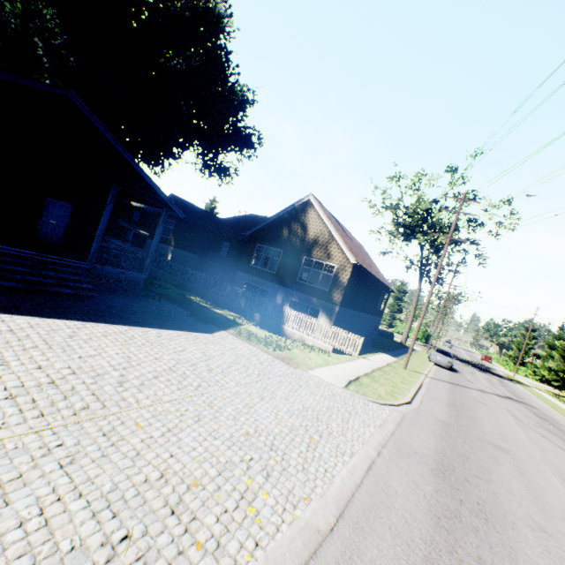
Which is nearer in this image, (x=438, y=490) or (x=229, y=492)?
(x=229, y=492)

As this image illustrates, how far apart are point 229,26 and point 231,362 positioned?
1259 inches

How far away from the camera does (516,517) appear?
224 inches

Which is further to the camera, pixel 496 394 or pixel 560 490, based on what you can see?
pixel 496 394

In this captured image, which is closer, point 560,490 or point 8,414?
point 8,414

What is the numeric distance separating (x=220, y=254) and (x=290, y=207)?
45.2ft

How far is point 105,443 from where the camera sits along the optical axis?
13.2 feet

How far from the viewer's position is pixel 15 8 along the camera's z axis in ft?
64.1

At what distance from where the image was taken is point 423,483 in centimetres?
577

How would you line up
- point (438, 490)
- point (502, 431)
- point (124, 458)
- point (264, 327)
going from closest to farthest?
point (124, 458) < point (438, 490) < point (502, 431) < point (264, 327)

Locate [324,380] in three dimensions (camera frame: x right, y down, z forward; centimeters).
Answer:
(150, 351, 1009)

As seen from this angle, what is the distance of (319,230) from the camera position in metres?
22.3

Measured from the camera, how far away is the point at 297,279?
74.2ft

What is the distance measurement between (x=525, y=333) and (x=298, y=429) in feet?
256

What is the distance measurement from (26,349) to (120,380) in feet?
6.61

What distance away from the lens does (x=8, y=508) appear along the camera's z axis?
2.77 meters

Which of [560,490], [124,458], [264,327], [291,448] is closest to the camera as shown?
[124,458]

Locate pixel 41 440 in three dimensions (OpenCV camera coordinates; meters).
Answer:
(-3.18, 2.09, 3.72)

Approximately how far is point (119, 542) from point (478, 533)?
5.62 meters

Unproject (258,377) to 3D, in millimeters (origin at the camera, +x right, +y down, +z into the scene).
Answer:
(-736, 2876, 8562)

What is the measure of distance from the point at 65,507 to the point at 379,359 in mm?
18006

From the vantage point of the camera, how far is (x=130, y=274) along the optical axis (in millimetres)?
13359

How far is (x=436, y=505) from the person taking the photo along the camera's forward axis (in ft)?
17.0
